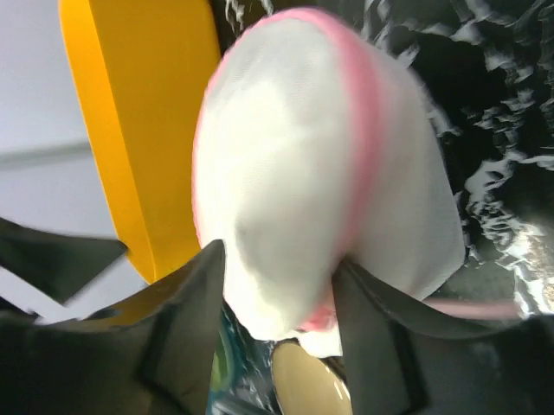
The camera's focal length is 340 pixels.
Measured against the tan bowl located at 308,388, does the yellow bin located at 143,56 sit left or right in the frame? left
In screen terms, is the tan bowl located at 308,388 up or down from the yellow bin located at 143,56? down
